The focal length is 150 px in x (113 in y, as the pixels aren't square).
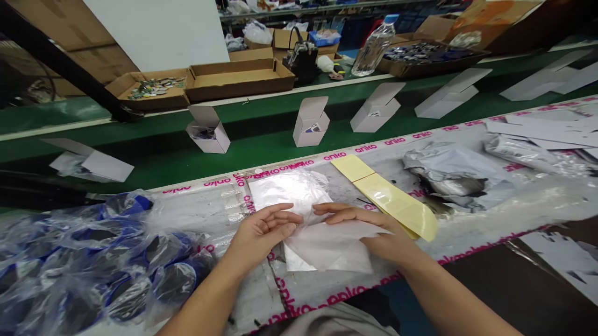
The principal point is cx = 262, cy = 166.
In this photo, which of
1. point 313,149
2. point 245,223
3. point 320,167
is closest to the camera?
point 245,223

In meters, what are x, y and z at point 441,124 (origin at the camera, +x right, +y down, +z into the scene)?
(0.631, -0.199, 0.516)

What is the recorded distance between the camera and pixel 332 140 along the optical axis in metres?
0.43

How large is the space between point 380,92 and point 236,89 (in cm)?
46.5

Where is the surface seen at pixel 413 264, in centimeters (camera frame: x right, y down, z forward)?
(19.3, 16.9, 18.7)

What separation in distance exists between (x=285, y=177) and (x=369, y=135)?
1.142 feet

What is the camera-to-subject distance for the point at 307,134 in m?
0.36

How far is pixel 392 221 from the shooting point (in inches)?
7.98

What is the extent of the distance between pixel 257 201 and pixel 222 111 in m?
0.46

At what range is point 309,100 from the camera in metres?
0.33

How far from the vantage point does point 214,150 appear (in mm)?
402

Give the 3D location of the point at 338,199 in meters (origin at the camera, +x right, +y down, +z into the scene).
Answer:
(0.163, 0.098, 0.316)

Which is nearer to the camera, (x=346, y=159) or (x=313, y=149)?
(x=346, y=159)

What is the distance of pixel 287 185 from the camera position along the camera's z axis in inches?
12.94

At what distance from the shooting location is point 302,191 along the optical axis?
320 millimetres

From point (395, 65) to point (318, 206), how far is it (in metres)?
0.88

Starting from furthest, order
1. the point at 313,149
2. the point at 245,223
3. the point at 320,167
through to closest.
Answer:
the point at 313,149
the point at 320,167
the point at 245,223

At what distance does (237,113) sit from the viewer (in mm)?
526

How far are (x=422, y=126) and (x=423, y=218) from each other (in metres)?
0.46

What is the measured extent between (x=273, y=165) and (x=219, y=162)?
0.544 ft

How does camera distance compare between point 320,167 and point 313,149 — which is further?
point 313,149

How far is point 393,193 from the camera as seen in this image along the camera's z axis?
312 mm
